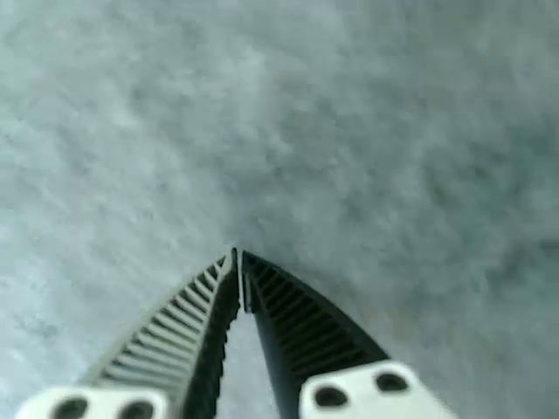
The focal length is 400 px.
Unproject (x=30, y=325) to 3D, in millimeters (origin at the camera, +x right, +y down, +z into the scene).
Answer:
(-90, 44, 148)

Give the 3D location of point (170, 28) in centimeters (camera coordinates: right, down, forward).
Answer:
(-2.8, -5.0, 11.2)

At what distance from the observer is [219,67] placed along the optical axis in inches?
4.45

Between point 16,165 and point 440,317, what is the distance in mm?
146

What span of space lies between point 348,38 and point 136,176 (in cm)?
7.6

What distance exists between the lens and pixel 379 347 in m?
0.086

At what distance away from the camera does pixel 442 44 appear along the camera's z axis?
0.104m

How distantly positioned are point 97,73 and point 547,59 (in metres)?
0.123

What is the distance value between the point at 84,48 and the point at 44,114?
2.5cm

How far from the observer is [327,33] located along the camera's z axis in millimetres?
107

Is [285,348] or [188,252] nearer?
[285,348]

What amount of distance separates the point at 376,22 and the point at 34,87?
0.335 ft

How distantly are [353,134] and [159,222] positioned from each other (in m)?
0.068

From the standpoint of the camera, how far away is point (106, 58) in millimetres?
116

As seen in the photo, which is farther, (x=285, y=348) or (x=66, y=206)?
(x=66, y=206)

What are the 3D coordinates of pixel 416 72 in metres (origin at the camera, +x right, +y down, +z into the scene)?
(0.039, -0.036, 0.107)

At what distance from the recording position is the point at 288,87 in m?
0.112

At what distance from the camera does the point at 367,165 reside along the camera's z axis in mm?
116

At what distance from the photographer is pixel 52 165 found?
0.128 meters

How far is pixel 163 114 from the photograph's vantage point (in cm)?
11.9
